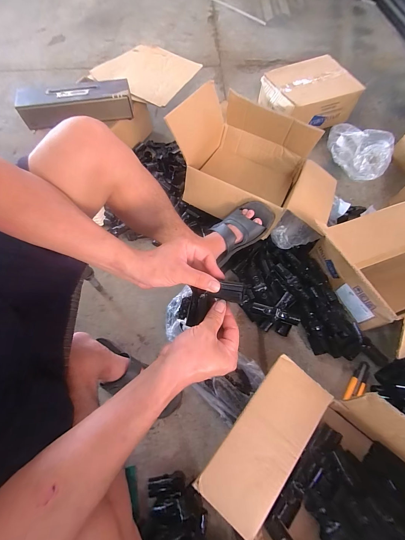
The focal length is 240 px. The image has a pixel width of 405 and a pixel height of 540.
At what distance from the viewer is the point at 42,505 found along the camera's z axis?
0.739ft

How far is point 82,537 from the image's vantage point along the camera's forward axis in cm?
27.9

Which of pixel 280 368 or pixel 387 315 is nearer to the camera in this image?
pixel 280 368

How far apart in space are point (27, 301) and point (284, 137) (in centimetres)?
84.3

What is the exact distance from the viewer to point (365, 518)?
51.0 cm

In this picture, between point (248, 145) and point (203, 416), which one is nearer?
point (203, 416)

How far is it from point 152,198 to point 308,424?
0.57 meters

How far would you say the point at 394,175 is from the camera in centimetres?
101.4

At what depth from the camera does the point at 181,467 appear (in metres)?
0.57

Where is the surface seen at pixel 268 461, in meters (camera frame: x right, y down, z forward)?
(0.126, 0.372, 0.488)

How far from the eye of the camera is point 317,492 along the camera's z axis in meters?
0.54

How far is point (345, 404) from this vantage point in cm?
52.0

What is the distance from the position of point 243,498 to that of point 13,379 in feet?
1.51

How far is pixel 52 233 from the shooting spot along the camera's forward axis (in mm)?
317

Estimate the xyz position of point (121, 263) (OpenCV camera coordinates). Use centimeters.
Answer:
(-12.0, -1.0, 34.0)

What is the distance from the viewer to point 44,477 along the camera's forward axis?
0.782ft

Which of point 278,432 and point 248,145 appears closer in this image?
point 278,432

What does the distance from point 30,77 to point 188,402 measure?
5.756ft

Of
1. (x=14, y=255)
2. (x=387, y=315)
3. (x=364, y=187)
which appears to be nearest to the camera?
(x=14, y=255)

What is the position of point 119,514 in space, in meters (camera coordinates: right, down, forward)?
(-0.107, 0.310, 0.311)

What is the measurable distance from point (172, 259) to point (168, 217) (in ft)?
0.68

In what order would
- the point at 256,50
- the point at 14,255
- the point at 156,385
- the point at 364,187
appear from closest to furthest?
the point at 156,385 < the point at 14,255 < the point at 364,187 < the point at 256,50

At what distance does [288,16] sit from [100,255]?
6.657ft
